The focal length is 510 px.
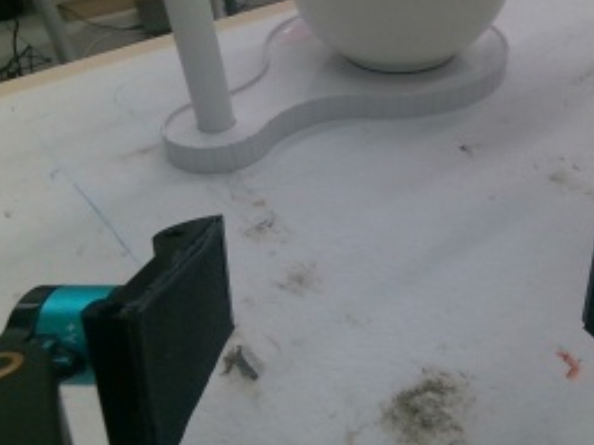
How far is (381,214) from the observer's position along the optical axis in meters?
0.234

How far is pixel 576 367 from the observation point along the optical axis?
0.162 meters

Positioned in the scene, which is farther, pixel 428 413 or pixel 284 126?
pixel 284 126

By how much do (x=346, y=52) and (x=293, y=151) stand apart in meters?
0.074

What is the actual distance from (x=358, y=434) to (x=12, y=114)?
300 mm

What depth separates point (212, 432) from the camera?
0.529 feet

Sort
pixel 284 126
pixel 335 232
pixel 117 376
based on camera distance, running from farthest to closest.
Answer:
pixel 284 126, pixel 335 232, pixel 117 376

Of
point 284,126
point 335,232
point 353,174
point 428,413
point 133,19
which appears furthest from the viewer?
point 133,19

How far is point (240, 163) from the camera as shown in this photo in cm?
27.1

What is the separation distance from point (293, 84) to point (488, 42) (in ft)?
0.475

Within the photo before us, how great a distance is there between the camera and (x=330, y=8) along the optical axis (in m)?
0.280

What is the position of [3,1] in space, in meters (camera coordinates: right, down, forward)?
(-1.222, -0.933, 2.335)

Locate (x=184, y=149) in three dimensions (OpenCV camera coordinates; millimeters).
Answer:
(-56, -37, 268)

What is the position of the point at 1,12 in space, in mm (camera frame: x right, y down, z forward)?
(-1247, -895, 2365)

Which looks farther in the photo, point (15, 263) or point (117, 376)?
point (15, 263)

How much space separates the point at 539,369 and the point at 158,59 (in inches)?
13.25

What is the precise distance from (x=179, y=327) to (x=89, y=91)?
314mm

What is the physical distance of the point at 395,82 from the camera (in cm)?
30.5

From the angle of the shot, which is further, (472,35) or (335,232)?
(472,35)

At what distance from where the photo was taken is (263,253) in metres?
0.221

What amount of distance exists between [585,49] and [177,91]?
297 millimetres

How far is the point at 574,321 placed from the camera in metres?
0.176

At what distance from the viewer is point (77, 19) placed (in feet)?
7.689
